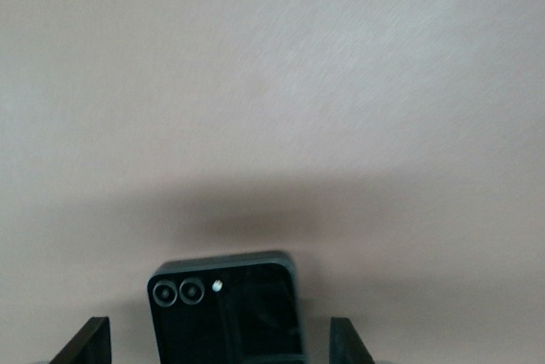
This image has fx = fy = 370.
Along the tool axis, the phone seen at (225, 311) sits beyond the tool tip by 0.5 centimeters.
